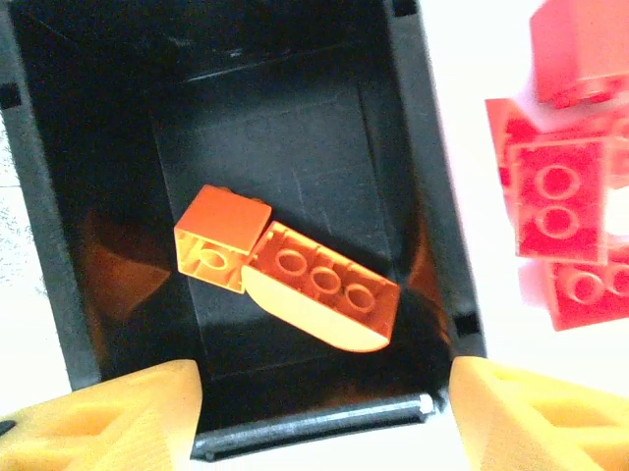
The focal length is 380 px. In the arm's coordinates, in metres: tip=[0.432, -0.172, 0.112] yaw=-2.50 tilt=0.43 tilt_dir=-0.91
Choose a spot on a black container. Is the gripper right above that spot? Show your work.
Black container: at (293, 103)
Where the gripper would land: (325, 321)
Error right in the picture ≈ -0.012 m
Error up in the picture ≈ 0.094 m
Picture right, in the arm's axes = (cos(yaw), sin(yaw)) = (cos(-2.50), sin(-2.50)) = (-0.801, -0.598)
Picture up, in the arm's axes = (-sin(yaw), cos(yaw)) = (0.598, -0.801)
Move = error right × picture right + error up × picture up = -0.012 × (-0.801, -0.598) + 0.094 × (0.598, -0.801) = (0.066, -0.068) m
New position = tip + move = (0.432, -0.172) + (0.066, -0.068) = (0.498, -0.240) m
Distance to move = √(0.066² + (-0.068)²) = 0.095 m
Lined up (within 0.02 m)? 0.095 ≥ 0.02, so no
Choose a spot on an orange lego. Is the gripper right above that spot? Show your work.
Orange lego: at (219, 230)
Where the gripper would land: (325, 321)
Error right in the picture ≈ -0.042 m
Error up in the picture ≈ 0.036 m
Picture right, in the arm's axes = (cos(yaw), sin(yaw)) = (cos(-2.50), sin(-2.50)) = (-0.801, -0.598)
Picture up, in the arm's axes = (-sin(yaw), cos(yaw)) = (0.598, -0.801)
Move = error right × picture right + error up × picture up = -0.042 × (-0.801, -0.598) + 0.036 × (0.598, -0.801) = (0.055, -0.004) m
New position = tip + move = (0.432, -0.172) + (0.055, -0.004) = (0.487, -0.176) m
Distance to move = √(0.055² + (-0.004)²) = 0.055 m
Lined up (within 0.02 m)? 0.055 ≥ 0.02, so no
